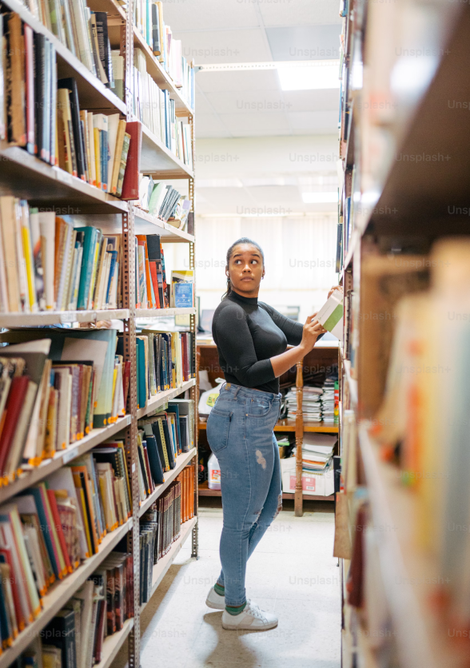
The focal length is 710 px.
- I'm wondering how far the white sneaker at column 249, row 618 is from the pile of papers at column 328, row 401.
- 5.4 feet
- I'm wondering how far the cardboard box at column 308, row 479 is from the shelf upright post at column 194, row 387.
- 3.3 feet
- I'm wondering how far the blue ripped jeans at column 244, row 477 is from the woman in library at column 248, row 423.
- 0.7 feet
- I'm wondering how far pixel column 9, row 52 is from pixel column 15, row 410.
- 3.4 feet
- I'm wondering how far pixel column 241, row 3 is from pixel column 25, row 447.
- 9.3 feet
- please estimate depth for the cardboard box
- 13.8 feet
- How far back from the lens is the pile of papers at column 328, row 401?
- 14.3 feet
